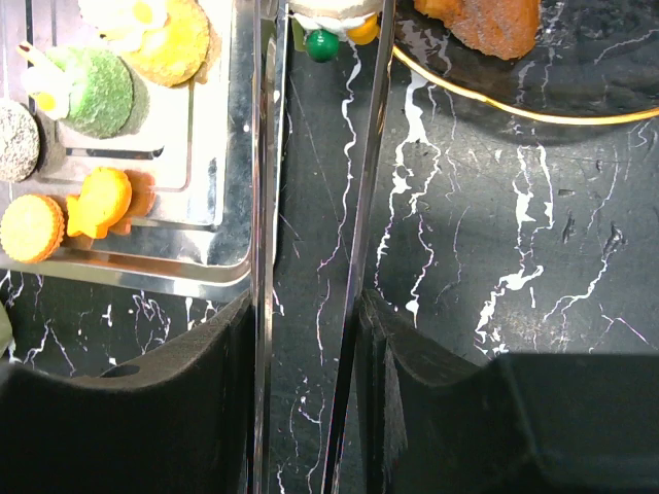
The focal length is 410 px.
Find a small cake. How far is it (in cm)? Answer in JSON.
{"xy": [19, 133], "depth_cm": 27.1}
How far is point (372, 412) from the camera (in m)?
0.10
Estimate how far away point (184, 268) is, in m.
0.26
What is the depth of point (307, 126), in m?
0.24
